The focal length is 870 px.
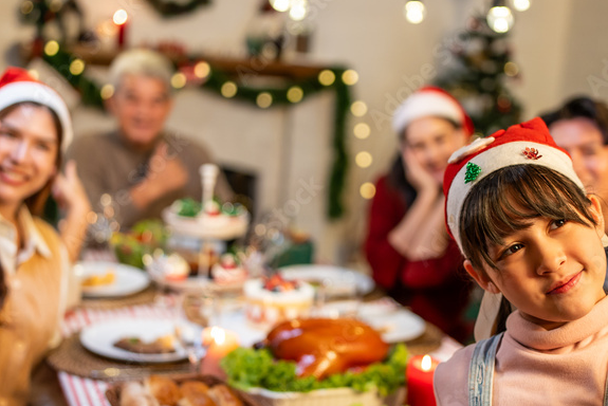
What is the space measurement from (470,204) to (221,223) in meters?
1.83

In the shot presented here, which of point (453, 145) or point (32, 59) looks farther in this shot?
point (32, 59)

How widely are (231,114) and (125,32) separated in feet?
2.58

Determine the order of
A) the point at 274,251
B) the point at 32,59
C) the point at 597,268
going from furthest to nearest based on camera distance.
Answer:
the point at 32,59 > the point at 274,251 > the point at 597,268

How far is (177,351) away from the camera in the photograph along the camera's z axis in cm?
214

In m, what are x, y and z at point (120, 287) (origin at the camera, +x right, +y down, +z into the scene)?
(-0.57, 0.26, 2.71)

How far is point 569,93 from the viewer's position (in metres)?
5.75

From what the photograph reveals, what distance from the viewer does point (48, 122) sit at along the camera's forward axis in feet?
7.18

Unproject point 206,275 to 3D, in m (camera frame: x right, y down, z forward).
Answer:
(-0.32, 0.24, 2.87)

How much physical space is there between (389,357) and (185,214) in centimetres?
114

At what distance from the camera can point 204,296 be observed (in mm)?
2624

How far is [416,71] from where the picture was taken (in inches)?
220

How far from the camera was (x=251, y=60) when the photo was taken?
5108 millimetres

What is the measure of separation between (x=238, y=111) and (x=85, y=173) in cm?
148

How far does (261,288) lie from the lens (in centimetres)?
244

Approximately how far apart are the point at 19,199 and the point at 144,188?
1719mm

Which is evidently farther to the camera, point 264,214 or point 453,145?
point 264,214

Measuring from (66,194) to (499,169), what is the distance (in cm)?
179

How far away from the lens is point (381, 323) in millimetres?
2421

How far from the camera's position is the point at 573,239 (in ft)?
3.39

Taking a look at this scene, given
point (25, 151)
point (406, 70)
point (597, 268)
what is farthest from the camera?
point (406, 70)

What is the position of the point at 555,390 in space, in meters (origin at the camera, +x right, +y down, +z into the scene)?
(0.31, 0.23, 1.05)

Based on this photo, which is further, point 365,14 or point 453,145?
point 365,14
